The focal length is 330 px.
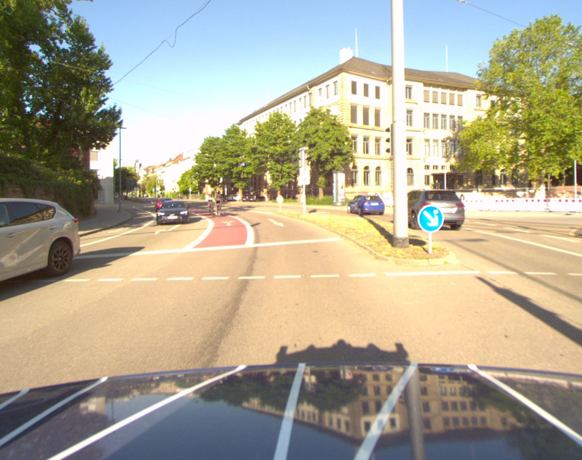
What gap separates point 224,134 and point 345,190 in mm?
36493

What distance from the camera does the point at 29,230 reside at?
659 cm

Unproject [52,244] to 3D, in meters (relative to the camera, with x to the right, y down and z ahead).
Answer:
(-4.85, 0.28, 6.99)

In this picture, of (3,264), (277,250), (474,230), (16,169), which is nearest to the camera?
(3,264)

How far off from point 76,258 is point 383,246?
25.0ft

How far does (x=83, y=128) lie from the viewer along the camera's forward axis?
25784 mm

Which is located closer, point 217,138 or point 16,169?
point 16,169

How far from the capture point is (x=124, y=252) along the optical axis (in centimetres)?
1094

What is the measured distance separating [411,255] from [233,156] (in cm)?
5979

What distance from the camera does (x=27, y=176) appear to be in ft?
55.0

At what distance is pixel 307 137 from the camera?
4141 centimetres

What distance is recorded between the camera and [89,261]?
9575 millimetres

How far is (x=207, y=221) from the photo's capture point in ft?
73.0

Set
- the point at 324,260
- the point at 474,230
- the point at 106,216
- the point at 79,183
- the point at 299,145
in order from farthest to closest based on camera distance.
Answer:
the point at 299,145 > the point at 106,216 > the point at 79,183 > the point at 474,230 > the point at 324,260

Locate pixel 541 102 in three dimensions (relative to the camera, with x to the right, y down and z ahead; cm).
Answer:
(2550, -1294, 3171)

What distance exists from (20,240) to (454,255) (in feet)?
30.3

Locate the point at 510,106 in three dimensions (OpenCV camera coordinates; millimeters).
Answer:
(25399, -14190, 36125)

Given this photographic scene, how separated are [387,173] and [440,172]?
840 cm

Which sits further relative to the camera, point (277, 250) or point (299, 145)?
point (299, 145)

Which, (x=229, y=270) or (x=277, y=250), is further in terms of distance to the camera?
(x=277, y=250)

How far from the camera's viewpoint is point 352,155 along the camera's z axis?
40.3 metres

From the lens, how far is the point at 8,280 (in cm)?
600

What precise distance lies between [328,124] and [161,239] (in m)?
30.3
